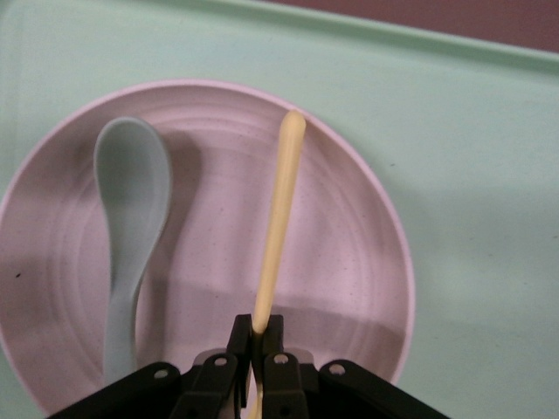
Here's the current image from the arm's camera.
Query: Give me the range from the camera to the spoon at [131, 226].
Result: 16.1 cm
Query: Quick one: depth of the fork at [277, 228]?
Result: 13.3 cm
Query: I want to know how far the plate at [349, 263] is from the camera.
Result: 17.0 cm
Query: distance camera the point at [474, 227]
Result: 16.6 cm
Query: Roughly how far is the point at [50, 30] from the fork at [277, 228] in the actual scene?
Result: 15.5 cm
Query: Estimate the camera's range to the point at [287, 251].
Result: 17.1 cm
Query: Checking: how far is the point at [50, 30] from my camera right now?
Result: 16.9 cm
